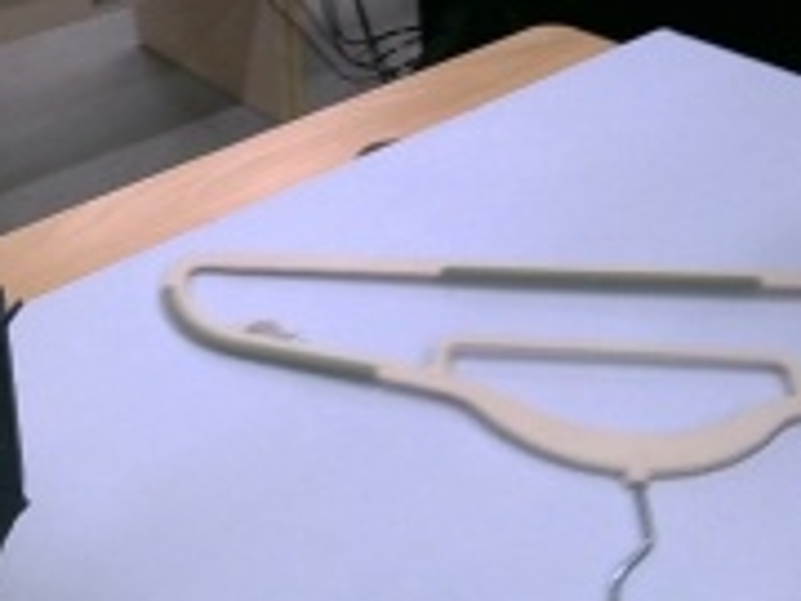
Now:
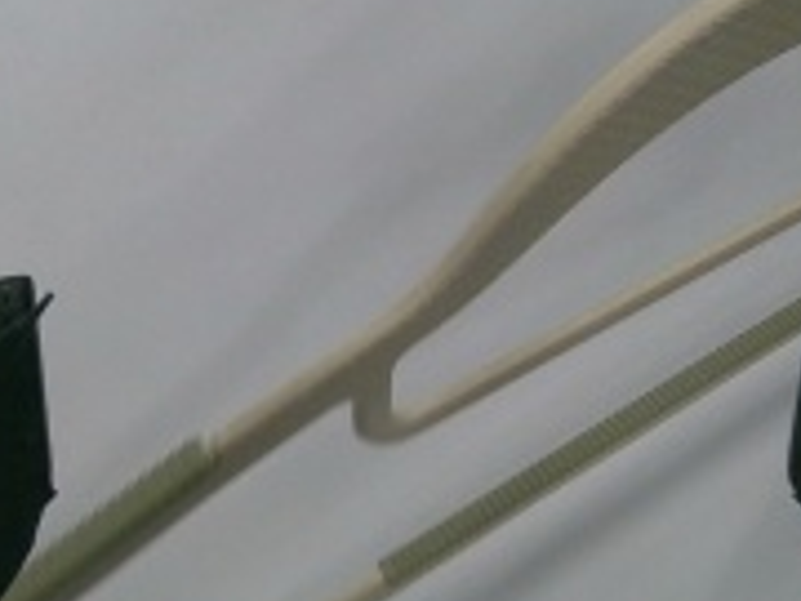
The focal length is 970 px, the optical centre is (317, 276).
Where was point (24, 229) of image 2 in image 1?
[413, 395]
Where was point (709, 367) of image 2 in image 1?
out of view
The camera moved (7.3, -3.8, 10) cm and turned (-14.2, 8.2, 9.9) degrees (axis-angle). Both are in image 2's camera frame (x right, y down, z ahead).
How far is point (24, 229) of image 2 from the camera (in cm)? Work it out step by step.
Match in image 1: (413, 395)
Lens distortion: small
With the camera's turn undone = (413, 395) rotated by (14.2, -8.2, -9.9) degrees = (272, 148)
Shift in x = 272 - 24 = 248 px
Pixels from centre = 272 - 317 = -45 px
Depth = (focal length · move right - pixels from centre · move ahead) / shift = (970 · 7.3 - (-45) · 10) / 248 = (7081 - (-450)) / 248 = 7531 / 248 = 30.4 cm
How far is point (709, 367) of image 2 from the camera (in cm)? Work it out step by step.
Match in image 1: out of view, so can't triangulate
Depth by eye ≈ 25.5 cm
